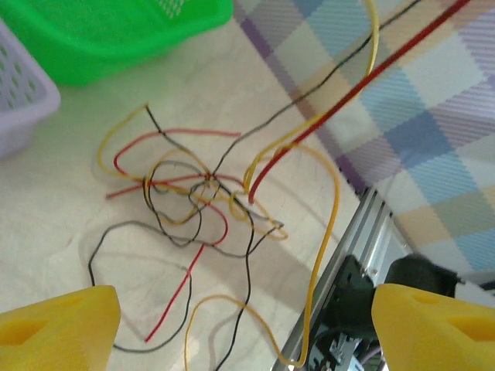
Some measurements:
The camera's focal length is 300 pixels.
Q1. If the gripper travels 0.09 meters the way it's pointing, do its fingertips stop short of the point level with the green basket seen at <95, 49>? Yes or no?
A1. yes

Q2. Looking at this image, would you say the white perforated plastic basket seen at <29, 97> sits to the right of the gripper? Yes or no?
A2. no

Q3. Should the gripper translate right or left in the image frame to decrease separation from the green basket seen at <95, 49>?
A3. left

